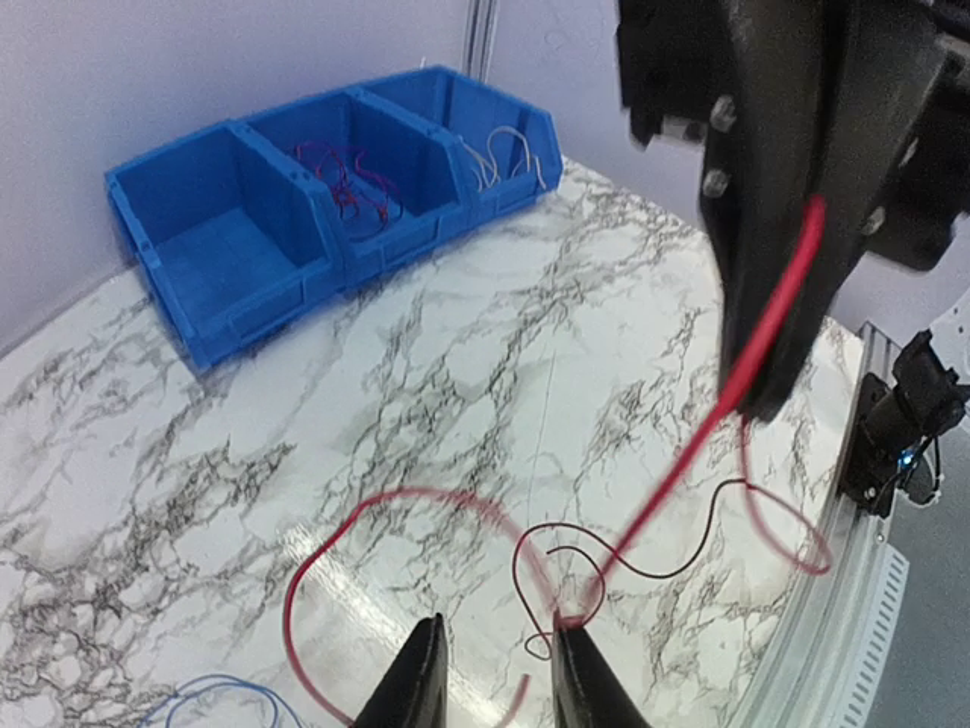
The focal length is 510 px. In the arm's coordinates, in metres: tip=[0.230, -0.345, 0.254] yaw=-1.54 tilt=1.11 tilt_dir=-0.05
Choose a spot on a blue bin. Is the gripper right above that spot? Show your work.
Blue bin: pixel (243, 325)
Spot straight below the gripper: (445, 696)
Gap right in the picture ~ -0.179 m
Gap up in the picture ~ 0.255 m
Picture right, in the arm's axes = (cos(yaw), sin(yaw)) = (cos(-1.54), sin(-1.54)) = (0.031, -1.000)
Picture up, in the arm's axes = (-sin(yaw), cos(yaw)) = (1.000, 0.031)
Move = gap right * picture right + gap up * picture up = -0.179 * (0.031, -1.000) + 0.255 * (1.000, 0.031) = (0.249, 0.187) m
Target = tip + move = (0.230, -0.345) + (0.249, 0.187) = (0.479, -0.158) m
Distance to move = sqrt(0.249**2 + 0.187**2) = 0.311 m
Lined up (within 0.02 m)? 0.311 >= 0.02, so no
